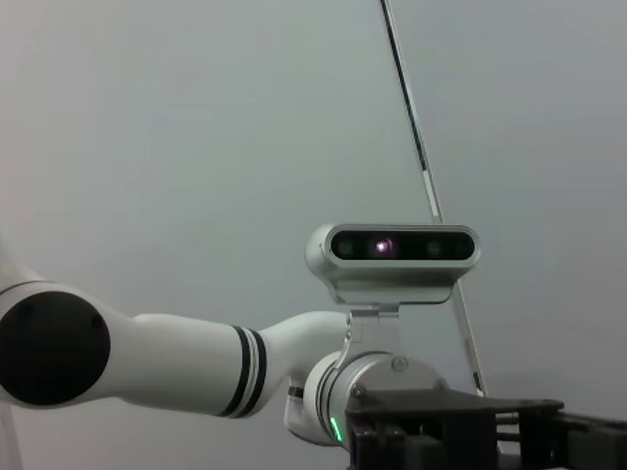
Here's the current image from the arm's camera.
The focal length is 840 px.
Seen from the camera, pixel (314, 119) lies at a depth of 708 millimetres.
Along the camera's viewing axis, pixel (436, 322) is 691 millimetres out.
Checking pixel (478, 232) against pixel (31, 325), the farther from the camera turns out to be pixel (478, 232).
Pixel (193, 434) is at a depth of 693 millimetres.
